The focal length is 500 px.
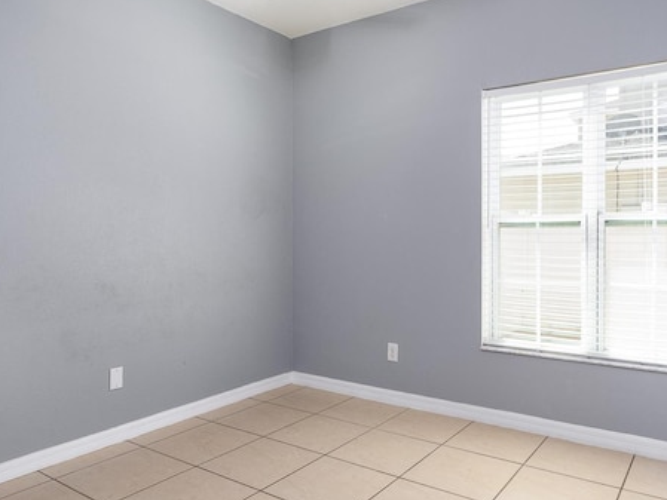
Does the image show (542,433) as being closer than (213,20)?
Yes

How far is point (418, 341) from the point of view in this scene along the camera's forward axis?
3323 millimetres

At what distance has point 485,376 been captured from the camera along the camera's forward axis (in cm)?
302

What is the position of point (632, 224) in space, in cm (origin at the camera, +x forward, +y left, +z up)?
(253, -159, 13)

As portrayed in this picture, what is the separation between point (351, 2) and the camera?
3.32 m

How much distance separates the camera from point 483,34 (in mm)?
2986

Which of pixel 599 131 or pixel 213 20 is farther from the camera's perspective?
pixel 213 20

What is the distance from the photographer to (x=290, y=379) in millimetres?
4020

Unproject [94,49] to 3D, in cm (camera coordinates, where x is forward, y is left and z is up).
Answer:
(285, 127, 108)

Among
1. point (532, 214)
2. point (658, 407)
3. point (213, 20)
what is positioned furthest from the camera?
point (213, 20)

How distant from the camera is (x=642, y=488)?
7.04 feet

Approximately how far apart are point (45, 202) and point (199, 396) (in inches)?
59.3

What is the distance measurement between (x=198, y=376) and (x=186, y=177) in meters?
1.28

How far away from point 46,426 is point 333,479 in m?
1.47

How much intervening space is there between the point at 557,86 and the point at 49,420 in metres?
3.22

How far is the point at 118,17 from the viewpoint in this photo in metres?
2.95

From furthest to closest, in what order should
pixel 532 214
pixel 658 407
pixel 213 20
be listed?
1. pixel 213 20
2. pixel 532 214
3. pixel 658 407

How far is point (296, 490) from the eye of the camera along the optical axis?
2325 mm

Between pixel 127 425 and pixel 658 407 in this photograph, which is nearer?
pixel 658 407

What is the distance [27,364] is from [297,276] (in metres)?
1.85

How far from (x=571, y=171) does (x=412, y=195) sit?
3.34ft

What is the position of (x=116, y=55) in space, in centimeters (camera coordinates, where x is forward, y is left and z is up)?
(295, 120, 109)

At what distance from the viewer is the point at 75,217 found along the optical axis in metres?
2.80
